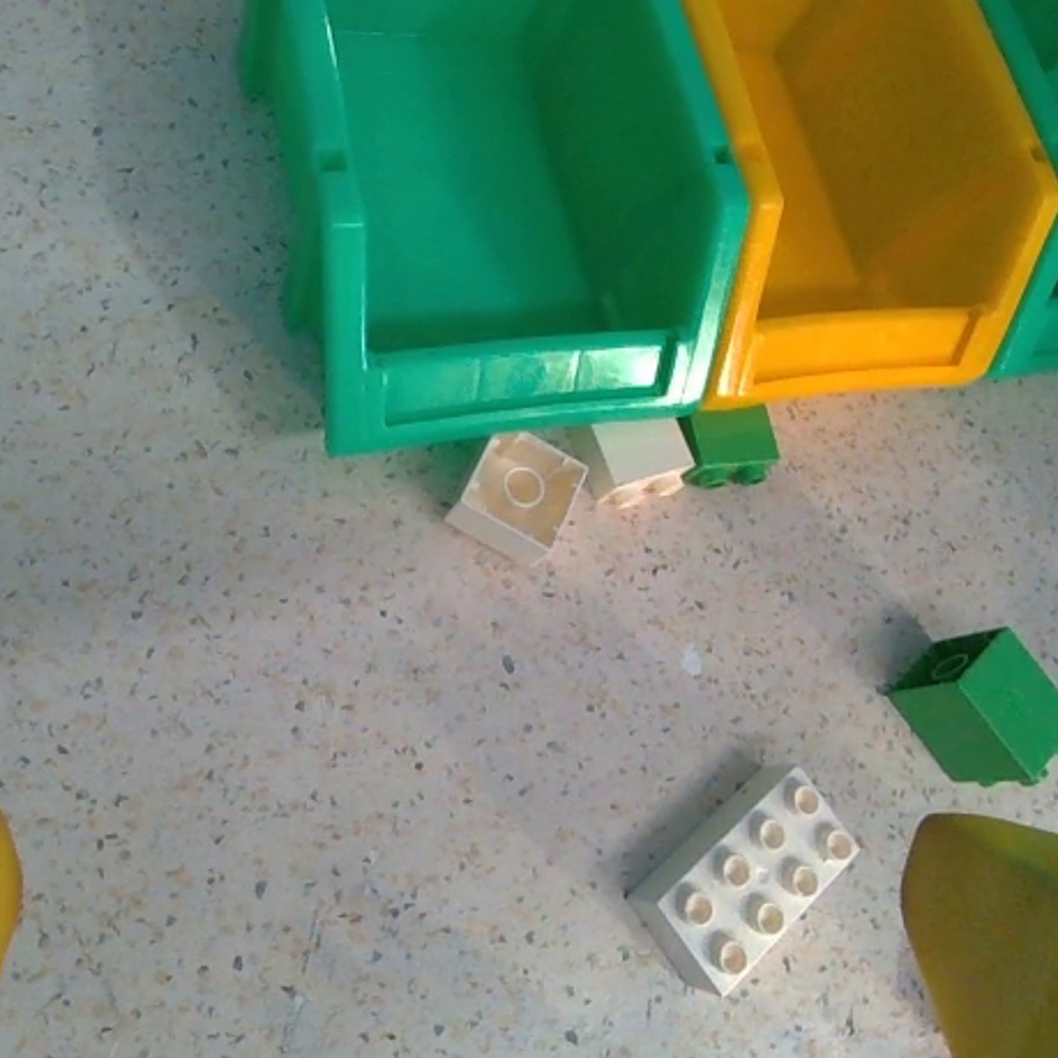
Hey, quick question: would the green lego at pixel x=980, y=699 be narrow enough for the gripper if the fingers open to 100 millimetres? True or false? true
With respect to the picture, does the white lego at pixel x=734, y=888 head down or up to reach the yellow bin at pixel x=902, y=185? up
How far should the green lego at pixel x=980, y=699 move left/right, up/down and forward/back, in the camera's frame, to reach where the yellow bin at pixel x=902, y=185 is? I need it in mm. left: 0 millimetres / up: 182 millimetres / forward: 48 millimetres
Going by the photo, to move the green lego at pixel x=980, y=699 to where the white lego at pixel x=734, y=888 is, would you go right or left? left
